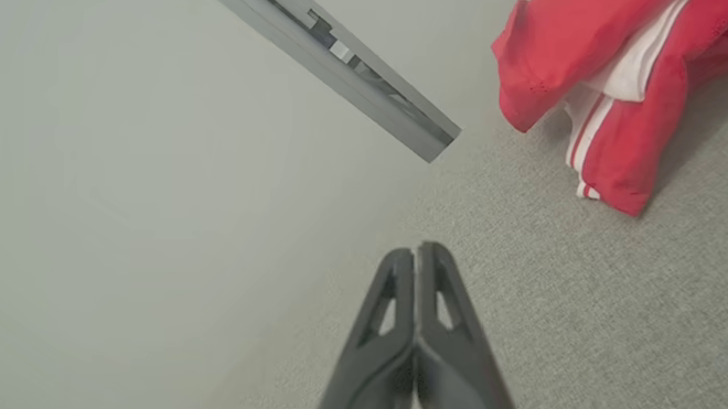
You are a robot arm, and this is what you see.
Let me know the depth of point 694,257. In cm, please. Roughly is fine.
20
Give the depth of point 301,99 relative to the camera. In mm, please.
744
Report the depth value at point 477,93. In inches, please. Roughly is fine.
28
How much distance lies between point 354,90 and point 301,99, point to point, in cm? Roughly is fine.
7
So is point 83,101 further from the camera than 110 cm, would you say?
No.
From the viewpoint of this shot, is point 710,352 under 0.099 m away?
No.
